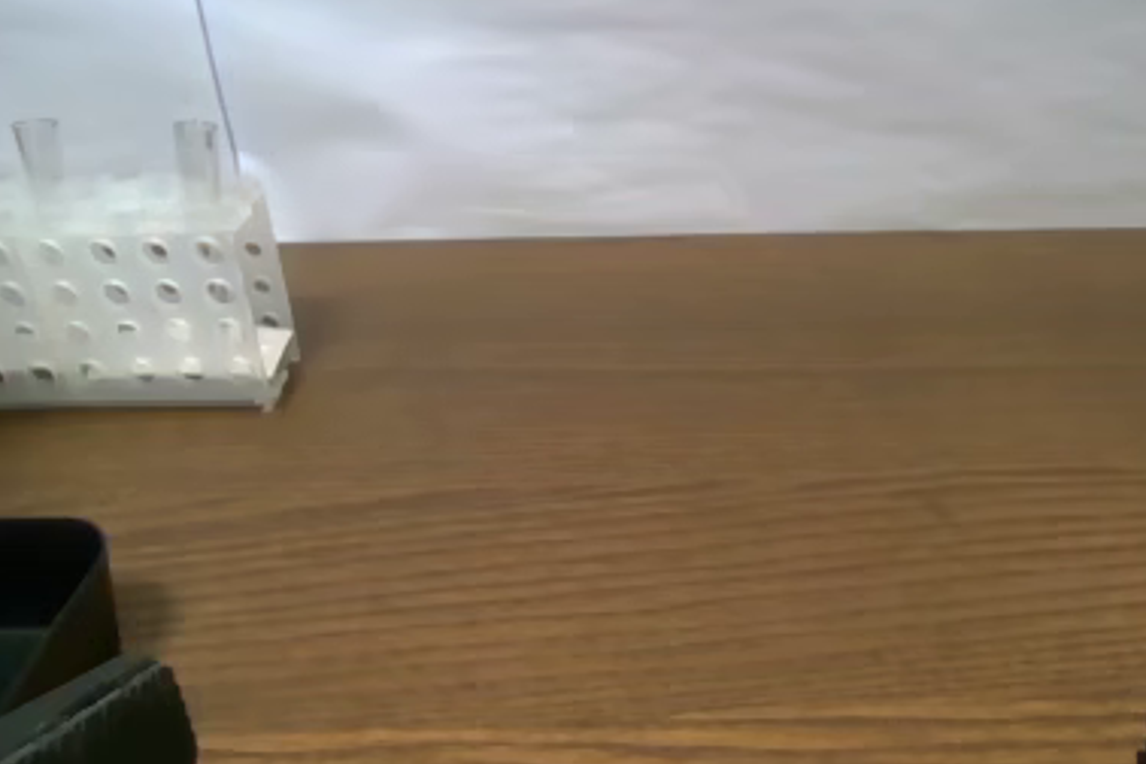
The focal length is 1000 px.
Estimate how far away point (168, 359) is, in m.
0.45
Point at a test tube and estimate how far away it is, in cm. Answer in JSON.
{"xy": [195, 147], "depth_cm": 48.6}
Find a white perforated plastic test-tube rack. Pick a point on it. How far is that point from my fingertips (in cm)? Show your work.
Where the fingertips would meet: pixel (668, 721), depth ≈ 9.9 cm
White perforated plastic test-tube rack: pixel (46, 295), depth ≈ 43.0 cm
Ahead = object depth - fingertip depth = 43.0 - 9.9 = 33.1 cm
Right of the fingertips ≈ -27.0 cm
Down from the fingertips ≈ -8.3 cm
Straight-line distance = sqrt(ahead^2 + right^2 + down^2) = sqrt(33.1^2 + (-27.0)^2 + (-8.3)^2) = 43.5 cm
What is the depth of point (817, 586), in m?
0.36
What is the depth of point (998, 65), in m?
0.58
